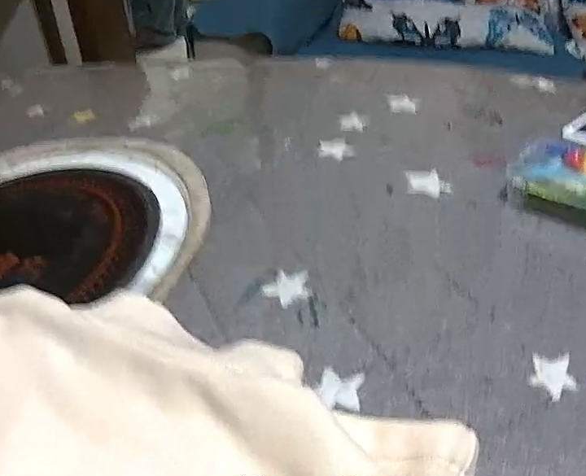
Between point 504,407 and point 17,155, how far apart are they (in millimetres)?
433

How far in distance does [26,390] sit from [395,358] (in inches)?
5.98

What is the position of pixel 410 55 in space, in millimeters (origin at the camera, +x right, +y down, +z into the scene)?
(298, -480, 1503)

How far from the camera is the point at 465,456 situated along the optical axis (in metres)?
0.182

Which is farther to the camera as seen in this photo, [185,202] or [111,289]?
[185,202]

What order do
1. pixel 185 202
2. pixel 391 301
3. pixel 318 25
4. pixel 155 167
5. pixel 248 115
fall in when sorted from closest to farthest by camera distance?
pixel 391 301
pixel 185 202
pixel 155 167
pixel 248 115
pixel 318 25

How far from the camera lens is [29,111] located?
0.568 meters

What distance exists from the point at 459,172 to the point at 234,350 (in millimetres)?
195

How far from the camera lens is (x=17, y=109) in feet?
1.912

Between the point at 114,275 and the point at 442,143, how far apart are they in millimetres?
227

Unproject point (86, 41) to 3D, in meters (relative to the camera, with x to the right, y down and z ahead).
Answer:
(-0.922, -0.921, 2.550)

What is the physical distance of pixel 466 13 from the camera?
1594 millimetres

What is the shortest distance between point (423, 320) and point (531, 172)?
0.129 metres

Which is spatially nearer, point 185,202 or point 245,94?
point 185,202

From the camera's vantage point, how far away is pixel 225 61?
591 mm

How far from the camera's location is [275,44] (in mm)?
1396

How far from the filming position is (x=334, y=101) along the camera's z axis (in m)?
0.475

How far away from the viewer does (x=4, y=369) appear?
0.234 m

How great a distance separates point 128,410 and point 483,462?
130 mm

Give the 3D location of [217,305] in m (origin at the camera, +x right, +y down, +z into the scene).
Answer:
(-0.035, 0.031, 0.282)

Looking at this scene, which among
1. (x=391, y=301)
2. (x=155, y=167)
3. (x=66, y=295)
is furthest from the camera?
(x=155, y=167)

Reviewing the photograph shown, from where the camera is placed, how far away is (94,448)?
0.634ft
